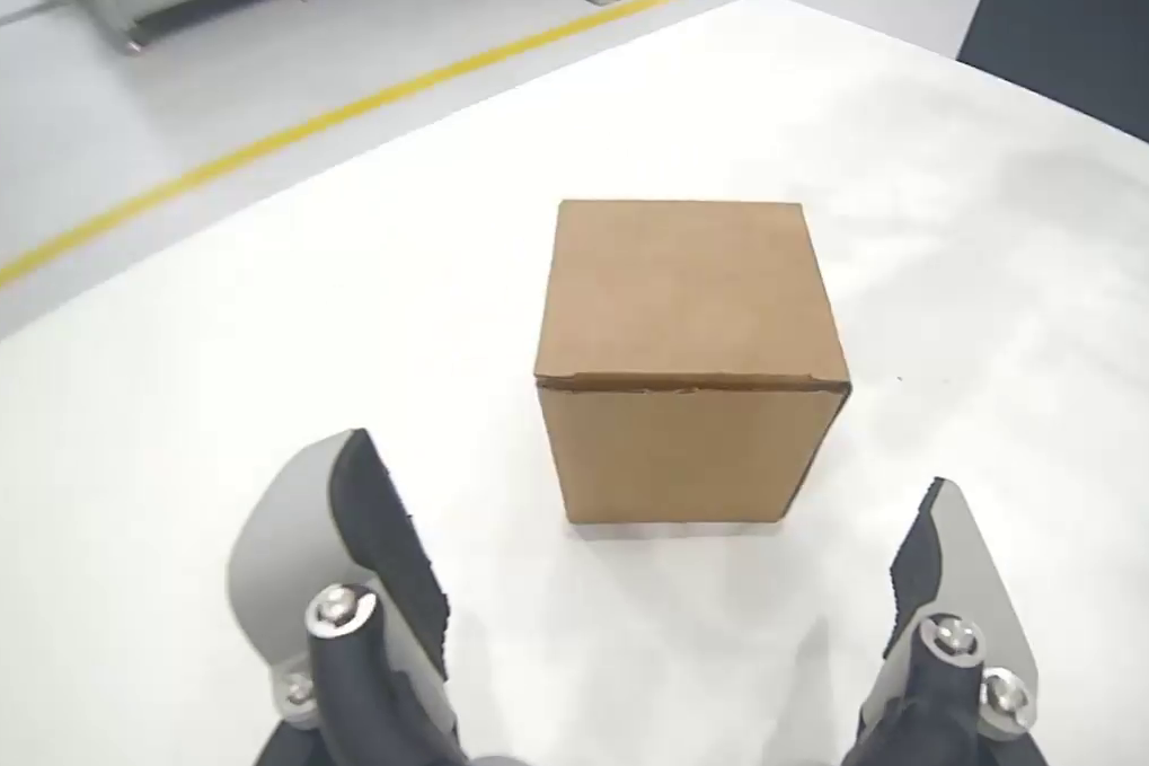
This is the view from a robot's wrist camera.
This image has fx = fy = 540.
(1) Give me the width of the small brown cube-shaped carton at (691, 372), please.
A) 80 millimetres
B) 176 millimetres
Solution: A)
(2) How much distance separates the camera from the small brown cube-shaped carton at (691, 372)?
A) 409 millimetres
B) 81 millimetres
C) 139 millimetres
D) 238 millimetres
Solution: C)
